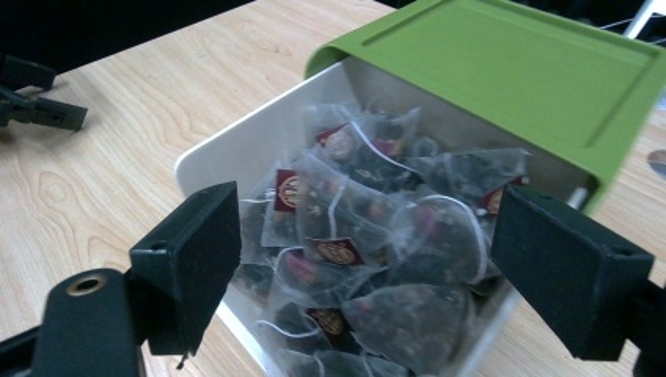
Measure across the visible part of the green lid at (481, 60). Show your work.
True size ~ 13.6 cm
Endpoints: (381, 19), (639, 126)
Size in the image = sqrt((639 - 381)**2 + (126 - 19)**2) = 279 px
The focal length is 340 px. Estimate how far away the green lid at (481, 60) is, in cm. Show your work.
Depth = focal length * true size / size in the image = 340 * 13.6 / 279 = 16.6 cm
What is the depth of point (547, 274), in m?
0.076
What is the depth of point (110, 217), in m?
0.265
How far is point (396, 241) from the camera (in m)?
0.143
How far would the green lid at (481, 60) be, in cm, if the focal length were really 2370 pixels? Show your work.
Depth = focal length * true size / size in the image = 2370 * 13.6 / 279 = 115.5 cm
